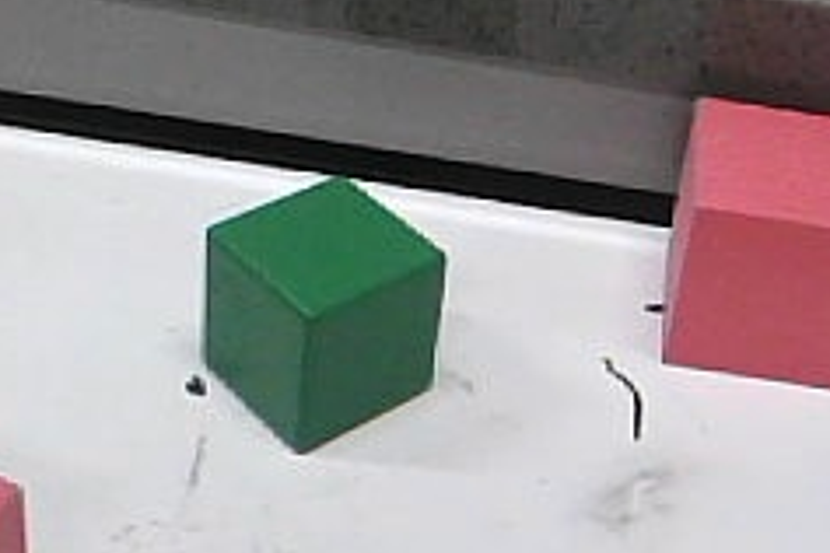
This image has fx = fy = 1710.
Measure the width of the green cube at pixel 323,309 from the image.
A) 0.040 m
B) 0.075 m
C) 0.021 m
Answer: B) 0.075 m
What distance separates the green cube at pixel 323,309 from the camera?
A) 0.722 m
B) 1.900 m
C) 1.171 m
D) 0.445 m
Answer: D) 0.445 m
